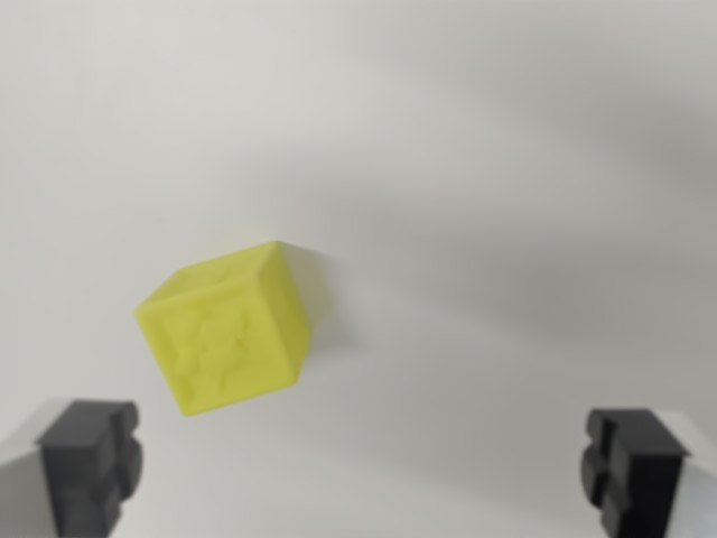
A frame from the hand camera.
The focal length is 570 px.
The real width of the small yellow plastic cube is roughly 7.2cm.
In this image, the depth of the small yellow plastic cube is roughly 24.1cm.
